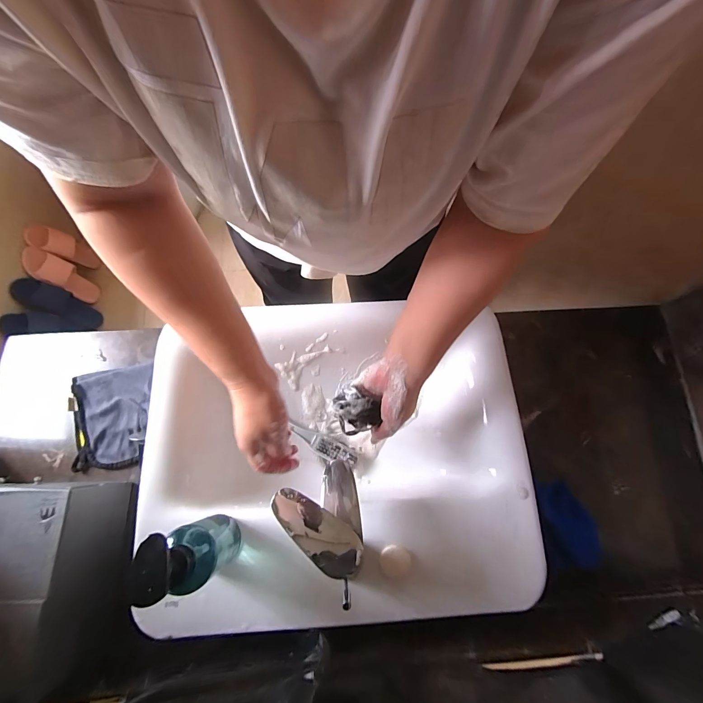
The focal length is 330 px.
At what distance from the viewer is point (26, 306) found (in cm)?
121.3

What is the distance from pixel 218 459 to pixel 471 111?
0.508 metres

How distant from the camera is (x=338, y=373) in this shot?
590 millimetres

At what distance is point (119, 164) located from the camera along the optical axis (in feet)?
0.800

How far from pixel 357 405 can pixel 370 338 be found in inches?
4.68

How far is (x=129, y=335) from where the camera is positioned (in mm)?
629

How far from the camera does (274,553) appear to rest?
442 millimetres

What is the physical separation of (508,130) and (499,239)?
0.313ft

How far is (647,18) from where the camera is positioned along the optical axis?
0.158m

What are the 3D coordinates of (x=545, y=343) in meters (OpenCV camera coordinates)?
(0.374, -0.015, 0.645)

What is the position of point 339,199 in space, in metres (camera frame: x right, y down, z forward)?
(-0.008, -0.109, 0.240)

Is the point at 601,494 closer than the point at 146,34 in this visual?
No

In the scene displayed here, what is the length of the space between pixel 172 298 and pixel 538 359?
60.9 centimetres

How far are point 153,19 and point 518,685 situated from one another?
602mm

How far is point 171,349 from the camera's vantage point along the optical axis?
0.521 metres

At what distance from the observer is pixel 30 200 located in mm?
1296

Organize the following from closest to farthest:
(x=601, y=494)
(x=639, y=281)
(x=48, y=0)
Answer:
(x=48, y=0) → (x=601, y=494) → (x=639, y=281)

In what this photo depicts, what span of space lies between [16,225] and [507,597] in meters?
1.824

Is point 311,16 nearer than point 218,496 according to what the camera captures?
Yes

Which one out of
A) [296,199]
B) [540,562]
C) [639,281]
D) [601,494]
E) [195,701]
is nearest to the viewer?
[296,199]

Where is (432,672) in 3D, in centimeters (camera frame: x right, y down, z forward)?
(9.3, 36.8, 38.4)

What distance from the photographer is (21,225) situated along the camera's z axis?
4.114ft

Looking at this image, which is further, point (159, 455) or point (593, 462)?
point (593, 462)
